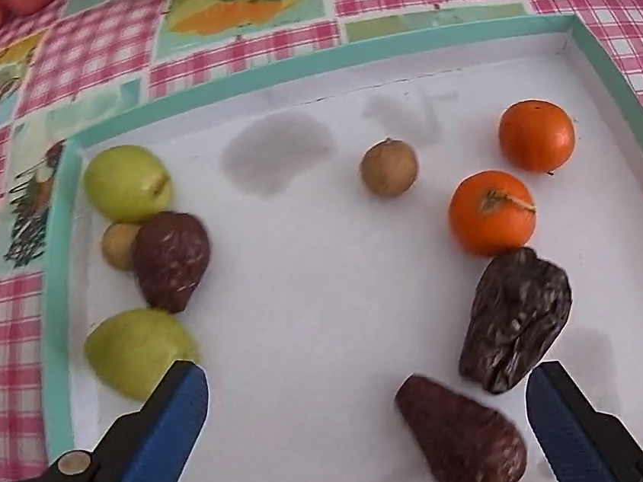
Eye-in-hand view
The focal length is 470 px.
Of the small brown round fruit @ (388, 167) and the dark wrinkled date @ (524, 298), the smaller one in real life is the small brown round fruit.
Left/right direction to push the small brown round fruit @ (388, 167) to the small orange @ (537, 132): right.
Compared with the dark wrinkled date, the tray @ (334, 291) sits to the left in the photo.
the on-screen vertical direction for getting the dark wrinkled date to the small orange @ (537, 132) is up
